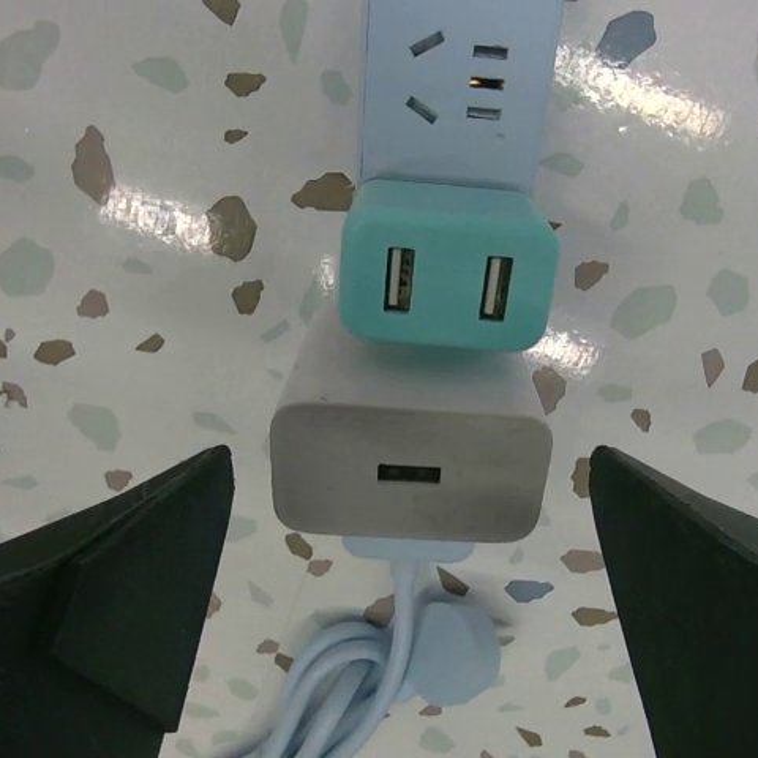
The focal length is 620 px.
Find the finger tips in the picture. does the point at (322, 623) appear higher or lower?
lower
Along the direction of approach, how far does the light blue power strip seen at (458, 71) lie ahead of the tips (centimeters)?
6.5 cm
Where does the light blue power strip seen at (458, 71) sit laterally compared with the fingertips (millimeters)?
right 11 mm
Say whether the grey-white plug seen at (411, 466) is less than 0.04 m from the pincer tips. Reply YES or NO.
YES
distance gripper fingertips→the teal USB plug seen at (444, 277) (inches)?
2.1 in
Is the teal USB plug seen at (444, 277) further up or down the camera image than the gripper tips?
up
